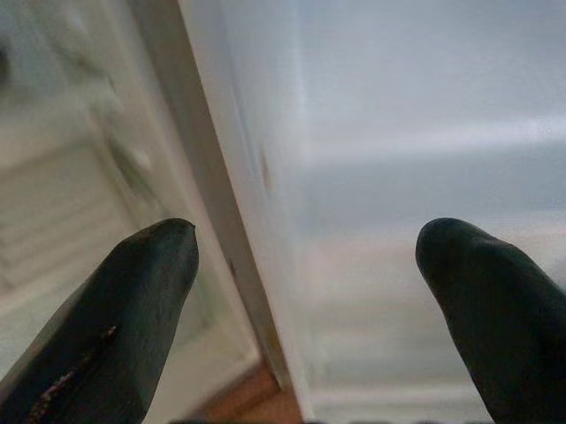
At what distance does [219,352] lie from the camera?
525 millimetres

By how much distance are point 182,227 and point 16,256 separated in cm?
38.0

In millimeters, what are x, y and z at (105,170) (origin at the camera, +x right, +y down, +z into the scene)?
(-231, -53, 462)

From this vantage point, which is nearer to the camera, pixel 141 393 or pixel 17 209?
pixel 141 393

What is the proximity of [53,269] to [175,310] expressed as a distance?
343 millimetres

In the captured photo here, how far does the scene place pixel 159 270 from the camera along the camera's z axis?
0.073m

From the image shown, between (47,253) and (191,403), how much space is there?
0.273 m

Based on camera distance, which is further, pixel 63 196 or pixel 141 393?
pixel 63 196

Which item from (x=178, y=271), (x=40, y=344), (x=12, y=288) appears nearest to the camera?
(x=40, y=344)

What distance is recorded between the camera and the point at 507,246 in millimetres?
81

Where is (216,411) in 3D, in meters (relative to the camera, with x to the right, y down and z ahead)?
(-0.099, 0.288, 0.514)

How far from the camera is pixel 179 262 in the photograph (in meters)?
0.084

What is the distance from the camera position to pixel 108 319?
2.36 inches

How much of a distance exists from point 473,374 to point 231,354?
1.606 feet

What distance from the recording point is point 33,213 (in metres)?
0.418

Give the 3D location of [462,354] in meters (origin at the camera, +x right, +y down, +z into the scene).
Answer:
(0.041, 0.033, 0.083)

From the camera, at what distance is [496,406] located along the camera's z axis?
2.80 inches

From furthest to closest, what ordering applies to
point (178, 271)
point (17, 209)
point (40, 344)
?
1. point (17, 209)
2. point (178, 271)
3. point (40, 344)

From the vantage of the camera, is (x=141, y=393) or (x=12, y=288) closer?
(x=141, y=393)

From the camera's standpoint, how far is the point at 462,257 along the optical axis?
3.22 inches

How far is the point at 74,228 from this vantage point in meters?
0.398

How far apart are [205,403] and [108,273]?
0.505 metres
